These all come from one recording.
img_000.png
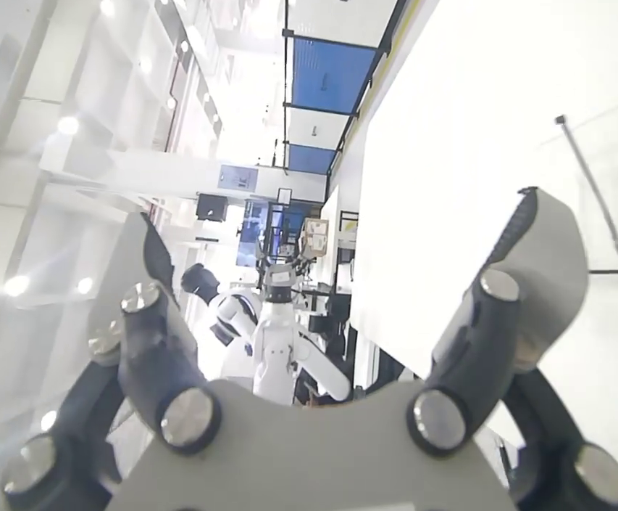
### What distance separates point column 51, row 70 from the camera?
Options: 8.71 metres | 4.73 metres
4.73 metres

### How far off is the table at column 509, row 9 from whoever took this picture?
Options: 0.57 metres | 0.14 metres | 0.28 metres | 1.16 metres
0.28 metres

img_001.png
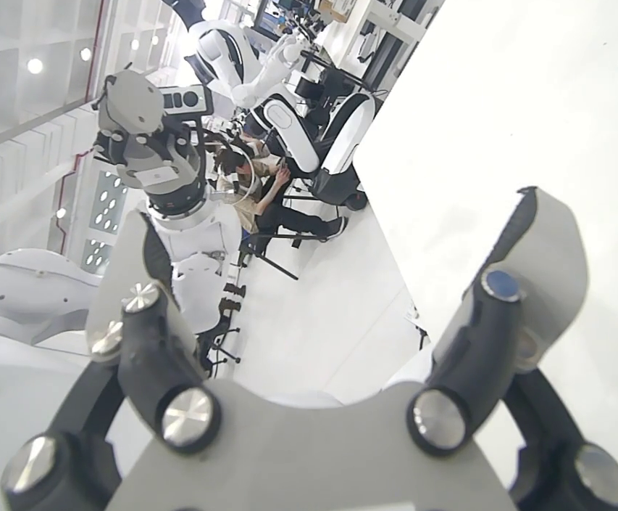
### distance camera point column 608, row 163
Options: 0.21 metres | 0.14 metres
0.21 metres

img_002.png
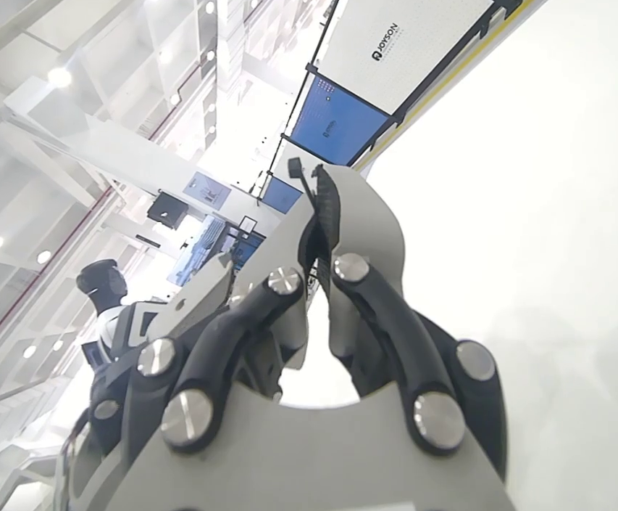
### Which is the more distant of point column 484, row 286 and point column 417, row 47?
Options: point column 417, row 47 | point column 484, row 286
point column 417, row 47

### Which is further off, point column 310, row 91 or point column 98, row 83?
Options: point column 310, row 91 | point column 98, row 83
point column 98, row 83

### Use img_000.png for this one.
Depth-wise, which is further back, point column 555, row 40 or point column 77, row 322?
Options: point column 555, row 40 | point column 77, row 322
point column 77, row 322

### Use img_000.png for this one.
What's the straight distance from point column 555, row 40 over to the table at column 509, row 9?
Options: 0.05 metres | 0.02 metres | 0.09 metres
0.09 metres

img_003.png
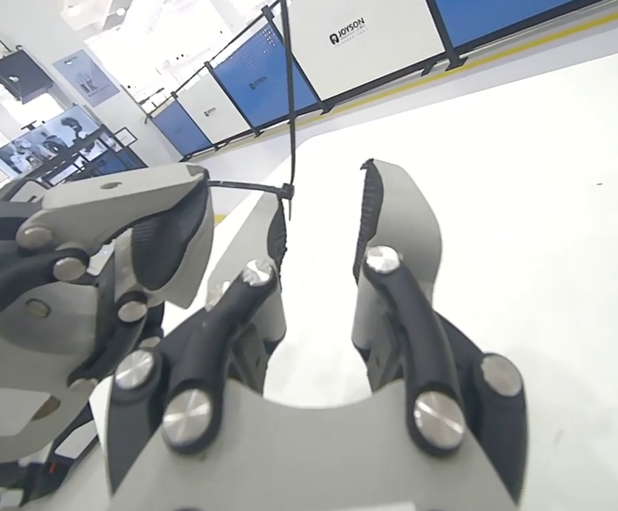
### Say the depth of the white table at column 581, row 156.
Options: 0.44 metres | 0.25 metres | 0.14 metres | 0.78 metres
0.25 metres

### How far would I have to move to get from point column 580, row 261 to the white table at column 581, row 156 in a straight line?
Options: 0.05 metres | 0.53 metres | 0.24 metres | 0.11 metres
0.11 metres

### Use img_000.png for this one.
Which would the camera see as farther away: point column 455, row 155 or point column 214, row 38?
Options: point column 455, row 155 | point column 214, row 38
point column 214, row 38

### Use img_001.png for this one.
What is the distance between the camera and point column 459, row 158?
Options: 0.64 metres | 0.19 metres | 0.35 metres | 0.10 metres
0.35 metres

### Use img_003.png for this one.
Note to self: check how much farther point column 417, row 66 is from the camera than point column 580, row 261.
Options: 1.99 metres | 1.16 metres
1.99 metres

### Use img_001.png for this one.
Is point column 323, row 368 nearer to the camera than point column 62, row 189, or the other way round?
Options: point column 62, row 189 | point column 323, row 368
point column 323, row 368

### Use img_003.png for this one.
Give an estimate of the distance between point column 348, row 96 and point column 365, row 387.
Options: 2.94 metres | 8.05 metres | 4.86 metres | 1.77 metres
2.94 metres

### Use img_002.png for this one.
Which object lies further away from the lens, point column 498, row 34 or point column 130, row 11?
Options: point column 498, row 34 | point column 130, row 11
point column 130, row 11

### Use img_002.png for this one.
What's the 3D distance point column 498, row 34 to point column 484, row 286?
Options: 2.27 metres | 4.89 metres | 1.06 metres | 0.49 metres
2.27 metres

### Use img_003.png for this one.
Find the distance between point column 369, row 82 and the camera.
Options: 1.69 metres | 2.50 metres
2.50 metres

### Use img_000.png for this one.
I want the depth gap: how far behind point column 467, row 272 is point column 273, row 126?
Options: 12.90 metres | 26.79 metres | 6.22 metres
6.22 metres

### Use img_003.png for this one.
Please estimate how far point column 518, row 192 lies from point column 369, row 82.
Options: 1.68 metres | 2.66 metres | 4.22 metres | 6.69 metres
2.66 metres

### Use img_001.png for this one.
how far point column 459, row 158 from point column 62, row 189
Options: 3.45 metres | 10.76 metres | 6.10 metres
6.10 metres

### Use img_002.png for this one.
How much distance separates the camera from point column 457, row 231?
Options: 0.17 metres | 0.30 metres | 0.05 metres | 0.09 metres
0.30 metres

